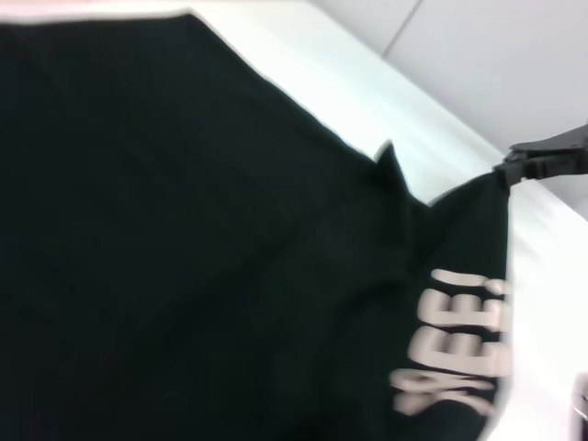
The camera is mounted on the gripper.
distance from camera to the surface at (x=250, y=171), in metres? About 0.475 m from the camera.
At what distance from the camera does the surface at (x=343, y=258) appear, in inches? Estimated at 17.8 in.
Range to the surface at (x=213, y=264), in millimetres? I'd say 381 mm.
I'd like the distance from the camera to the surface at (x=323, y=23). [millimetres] I'd estimate 893 mm.
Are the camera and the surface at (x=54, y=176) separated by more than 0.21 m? yes
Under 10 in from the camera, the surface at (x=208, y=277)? no
